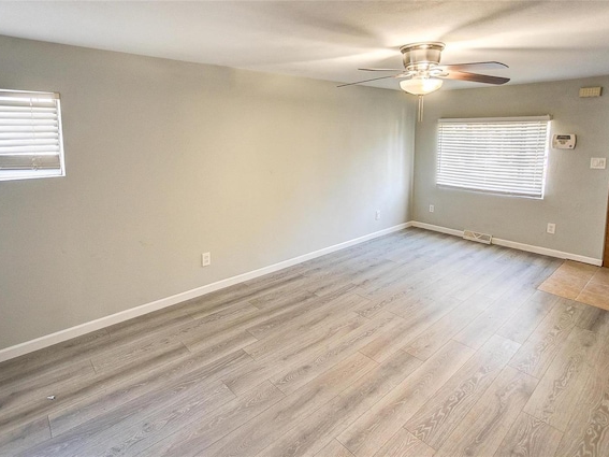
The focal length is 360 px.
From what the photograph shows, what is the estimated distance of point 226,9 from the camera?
186 centimetres

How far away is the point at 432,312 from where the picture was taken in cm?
325

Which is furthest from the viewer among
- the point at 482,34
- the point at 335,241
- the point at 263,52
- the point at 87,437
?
the point at 335,241

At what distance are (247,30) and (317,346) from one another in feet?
7.25

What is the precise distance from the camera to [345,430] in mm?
1957

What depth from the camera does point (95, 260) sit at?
289 centimetres

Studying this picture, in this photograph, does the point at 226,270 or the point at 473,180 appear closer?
the point at 226,270

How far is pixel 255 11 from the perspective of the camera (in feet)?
6.20

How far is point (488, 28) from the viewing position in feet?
7.20

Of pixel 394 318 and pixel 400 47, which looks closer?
pixel 400 47

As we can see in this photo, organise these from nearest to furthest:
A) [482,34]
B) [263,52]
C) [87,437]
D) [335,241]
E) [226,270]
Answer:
[87,437]
[482,34]
[263,52]
[226,270]
[335,241]

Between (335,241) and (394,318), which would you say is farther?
(335,241)

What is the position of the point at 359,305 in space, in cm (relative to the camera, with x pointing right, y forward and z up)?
(51, 340, -72)

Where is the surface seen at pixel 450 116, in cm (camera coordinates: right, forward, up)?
(215, 536, 165)

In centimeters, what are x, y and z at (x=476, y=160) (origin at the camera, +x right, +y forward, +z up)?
(246, 521, 97)

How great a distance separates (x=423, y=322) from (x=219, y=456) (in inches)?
76.6

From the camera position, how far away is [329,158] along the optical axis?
459 centimetres

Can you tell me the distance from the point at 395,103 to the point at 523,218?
7.81 feet

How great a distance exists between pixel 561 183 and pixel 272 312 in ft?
12.7

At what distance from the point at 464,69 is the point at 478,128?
269 cm

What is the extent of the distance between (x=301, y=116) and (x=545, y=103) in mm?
3003

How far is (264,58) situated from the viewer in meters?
3.05

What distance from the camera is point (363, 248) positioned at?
5.00 metres
